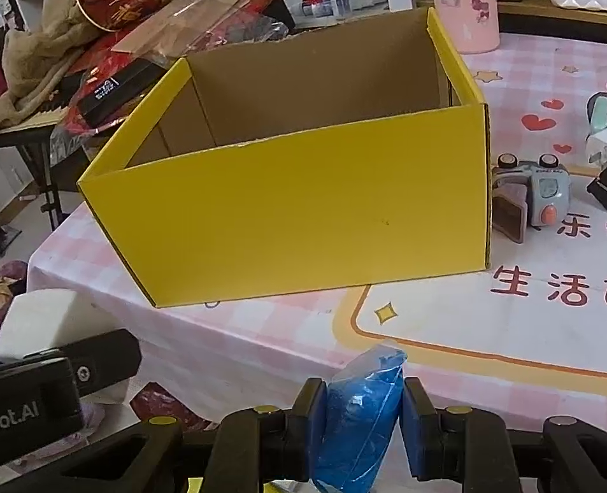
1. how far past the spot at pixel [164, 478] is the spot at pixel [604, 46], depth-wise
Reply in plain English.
Depth difference is 47.1 cm.
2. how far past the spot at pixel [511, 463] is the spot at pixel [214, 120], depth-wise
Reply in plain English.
Depth difference is 41.8 cm.
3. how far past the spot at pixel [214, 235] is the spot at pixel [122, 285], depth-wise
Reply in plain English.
Depth difference is 8.8 cm.
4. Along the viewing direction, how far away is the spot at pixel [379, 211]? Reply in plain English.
27.7 cm.
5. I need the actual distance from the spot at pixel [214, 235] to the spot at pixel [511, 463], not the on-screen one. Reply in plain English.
My estimate is 25.3 cm.
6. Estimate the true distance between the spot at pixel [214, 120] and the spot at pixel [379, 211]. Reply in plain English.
Straight line: 27.6 cm.
